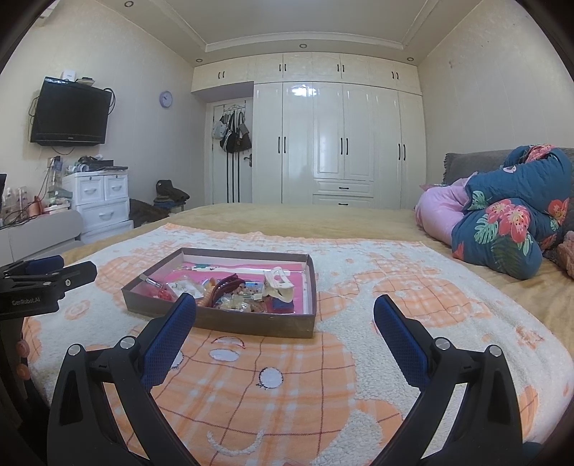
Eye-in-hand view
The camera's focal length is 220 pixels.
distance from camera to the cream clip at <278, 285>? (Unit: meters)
Around 0.30 m.
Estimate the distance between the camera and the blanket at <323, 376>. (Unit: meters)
Somewhere near 0.19 m.
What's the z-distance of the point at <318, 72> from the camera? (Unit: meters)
About 2.36 m from the camera.
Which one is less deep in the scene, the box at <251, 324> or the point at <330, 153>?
Should be the box at <251, 324>.
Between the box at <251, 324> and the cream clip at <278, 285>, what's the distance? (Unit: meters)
I get 0.07 m.
